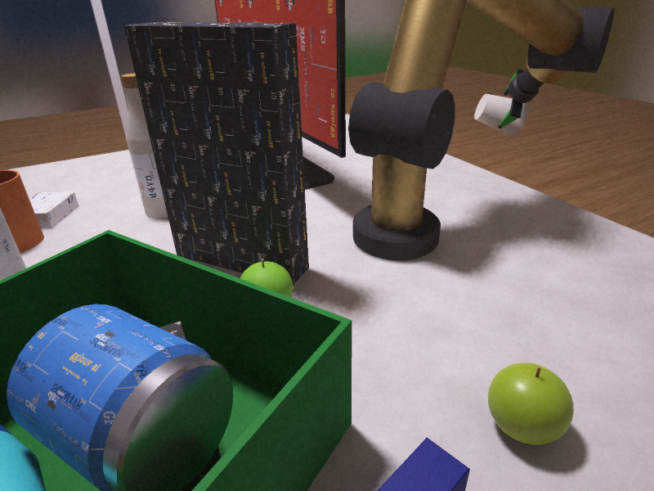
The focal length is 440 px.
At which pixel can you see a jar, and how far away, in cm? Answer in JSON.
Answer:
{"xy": [121, 399], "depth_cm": 22.7}

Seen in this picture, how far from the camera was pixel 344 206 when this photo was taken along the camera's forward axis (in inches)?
31.26

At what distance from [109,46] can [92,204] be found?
4.224 ft

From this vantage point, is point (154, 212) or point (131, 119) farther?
point (154, 212)

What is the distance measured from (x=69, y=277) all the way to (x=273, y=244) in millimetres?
227

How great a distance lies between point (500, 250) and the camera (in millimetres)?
653

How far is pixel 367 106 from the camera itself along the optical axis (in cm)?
57.3

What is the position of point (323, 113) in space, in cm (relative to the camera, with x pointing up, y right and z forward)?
(20.6, -0.6, 69.3)

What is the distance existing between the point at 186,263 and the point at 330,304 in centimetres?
20.0

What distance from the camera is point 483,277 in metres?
0.592

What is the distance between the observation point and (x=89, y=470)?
0.224m

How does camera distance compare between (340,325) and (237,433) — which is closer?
(340,325)

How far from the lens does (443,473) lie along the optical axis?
0.304 metres

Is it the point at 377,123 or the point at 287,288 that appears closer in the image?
the point at 287,288

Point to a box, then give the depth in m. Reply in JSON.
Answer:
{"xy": [53, 207], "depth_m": 0.753}

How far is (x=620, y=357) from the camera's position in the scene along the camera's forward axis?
46.2 centimetres

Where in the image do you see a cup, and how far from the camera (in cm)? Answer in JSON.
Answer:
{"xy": [497, 112], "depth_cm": 96.4}

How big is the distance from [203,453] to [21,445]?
0.372 ft

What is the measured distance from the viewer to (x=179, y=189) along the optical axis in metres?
0.593

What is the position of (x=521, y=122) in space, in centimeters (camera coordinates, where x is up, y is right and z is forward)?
(26.7, 42.1, 96.2)
